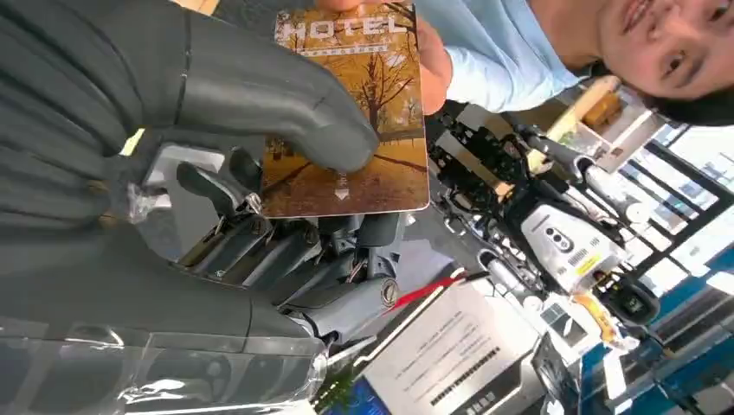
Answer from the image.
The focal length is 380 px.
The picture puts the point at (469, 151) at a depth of 2.01 m.
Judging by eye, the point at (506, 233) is 1.80 m from the camera.
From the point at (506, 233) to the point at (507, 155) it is 0.39 m.
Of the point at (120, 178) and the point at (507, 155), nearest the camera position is the point at (120, 178).
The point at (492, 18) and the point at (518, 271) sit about 1.41 m from each other.
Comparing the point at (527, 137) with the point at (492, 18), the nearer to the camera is the point at (492, 18).
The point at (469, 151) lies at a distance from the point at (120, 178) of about 1.63 m.
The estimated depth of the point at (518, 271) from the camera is 1.81 m.
